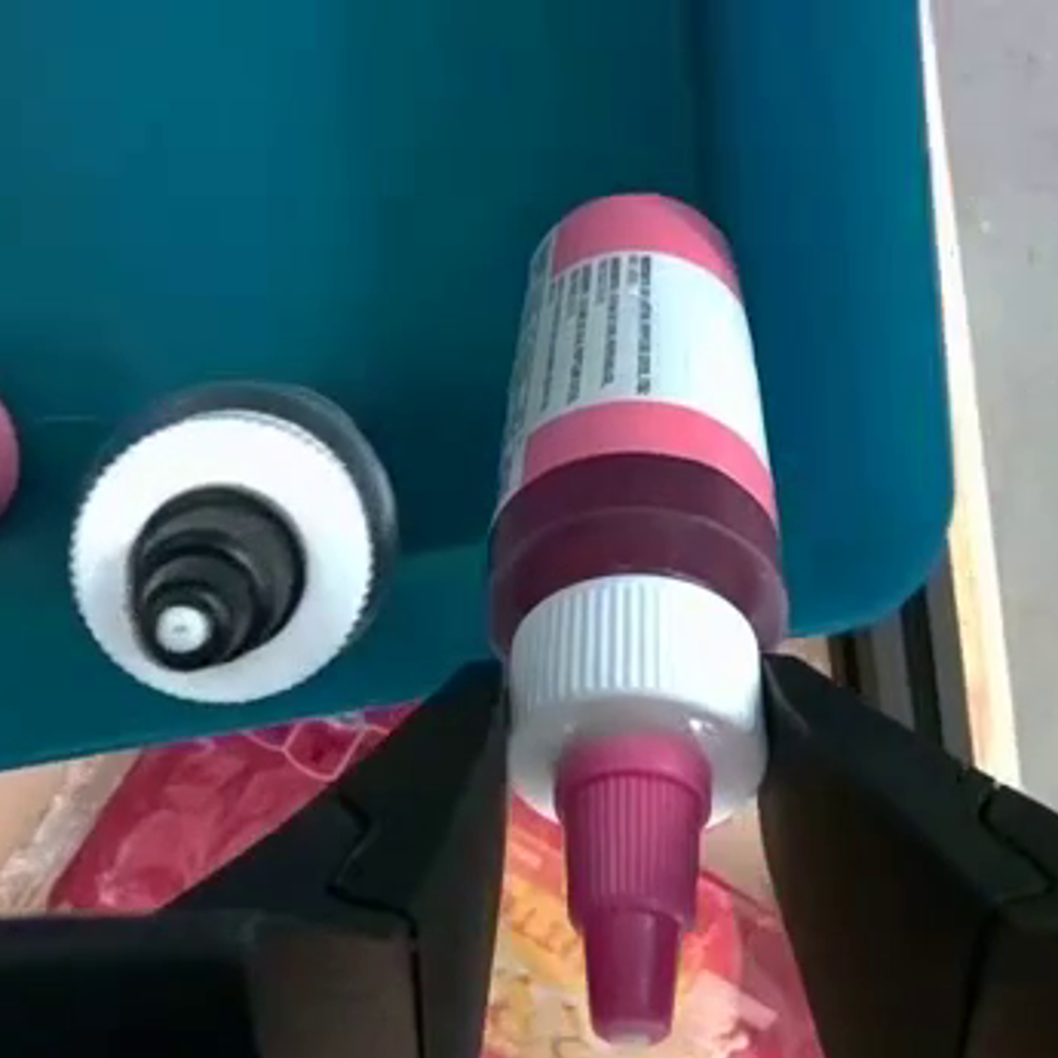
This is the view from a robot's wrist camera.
**If the camera pans right, does the black cap @ (216, 553) leave the frame earlier or later than whatever is at the centre right now?**
earlier

**Which side of the black cap @ (216, 553), left or right from the camera's view, can a gripper come in from sideways with no risk of bumping the pink-capped squeeze bottle @ (639, 587)?**
left

